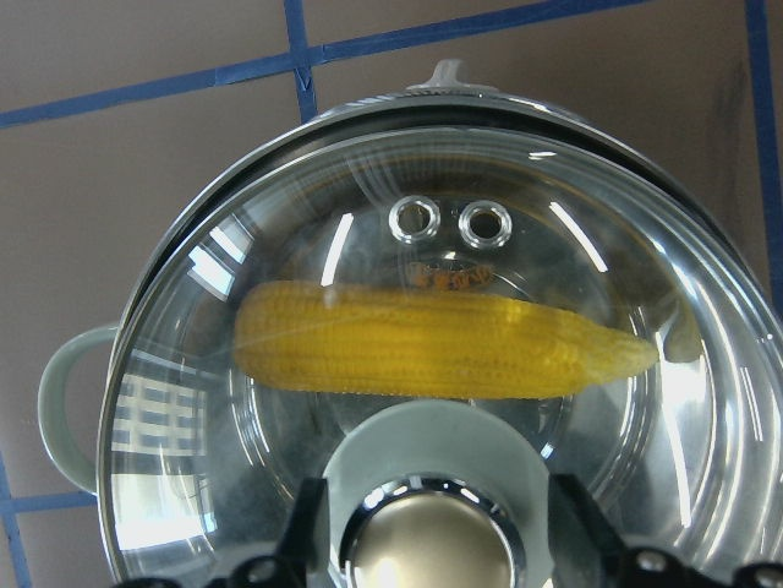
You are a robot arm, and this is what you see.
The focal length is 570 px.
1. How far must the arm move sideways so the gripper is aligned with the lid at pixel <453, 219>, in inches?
Right: 0.4 inches.
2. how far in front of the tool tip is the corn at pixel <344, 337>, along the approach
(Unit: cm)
7.6 centimeters.
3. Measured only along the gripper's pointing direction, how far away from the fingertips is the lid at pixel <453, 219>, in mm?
74 millimeters.
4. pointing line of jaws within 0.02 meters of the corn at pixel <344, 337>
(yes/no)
No.
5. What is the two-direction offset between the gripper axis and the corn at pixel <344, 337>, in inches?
Left: 1.3 inches and up: 1.3 inches.
